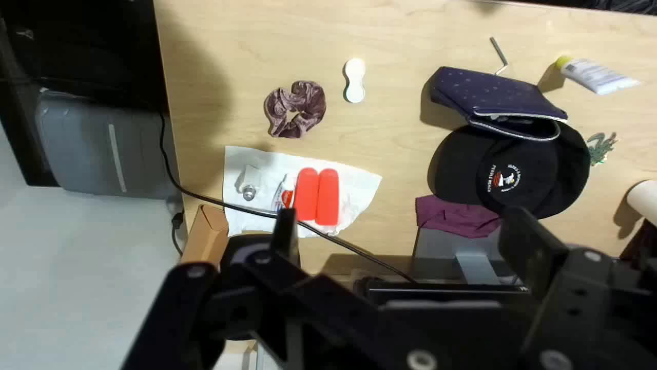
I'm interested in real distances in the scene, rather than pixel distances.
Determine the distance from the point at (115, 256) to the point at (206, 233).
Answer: Roughly 29.3 in in a straight line.
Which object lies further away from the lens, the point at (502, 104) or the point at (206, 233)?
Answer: I think the point at (206, 233).
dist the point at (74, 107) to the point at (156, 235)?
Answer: I get 18.7 in.
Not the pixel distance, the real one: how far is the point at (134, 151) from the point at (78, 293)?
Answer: My estimate is 17.6 in.
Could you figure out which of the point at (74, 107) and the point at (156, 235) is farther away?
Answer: The farther one is the point at (156, 235).
